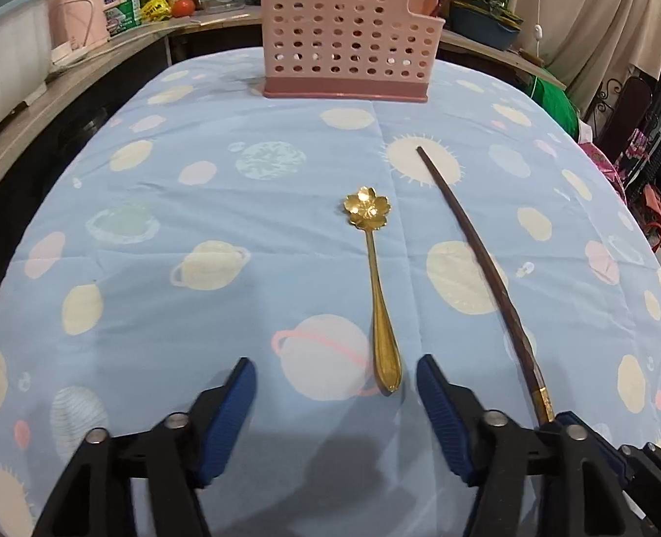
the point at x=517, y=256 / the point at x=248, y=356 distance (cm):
17
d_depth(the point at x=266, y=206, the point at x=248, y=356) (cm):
5
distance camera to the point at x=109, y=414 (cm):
10
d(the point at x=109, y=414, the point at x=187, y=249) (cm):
10
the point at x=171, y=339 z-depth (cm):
13
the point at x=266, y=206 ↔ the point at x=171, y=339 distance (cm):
10
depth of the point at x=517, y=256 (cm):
17
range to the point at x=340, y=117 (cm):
25
